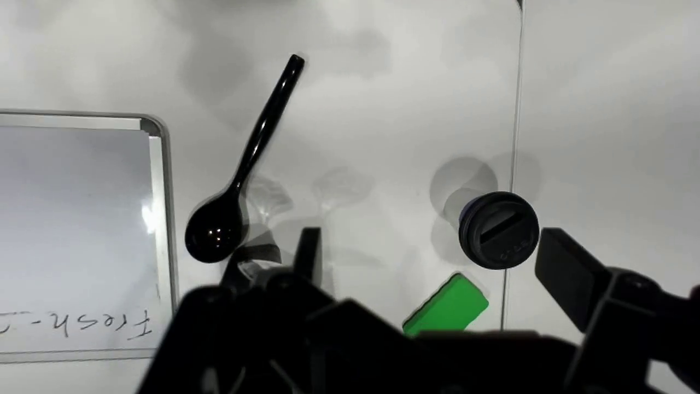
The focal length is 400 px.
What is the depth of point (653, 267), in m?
0.543
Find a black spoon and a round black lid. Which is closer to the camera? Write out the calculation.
Black spoon: pixel (215, 226), depth ≈ 43.4 cm
Round black lid: pixel (499, 226), depth ≈ 38.4 cm
Depths: 38.4 < 43.4
Answer: round black lid
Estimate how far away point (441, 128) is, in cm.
46.1
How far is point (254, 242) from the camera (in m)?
0.467
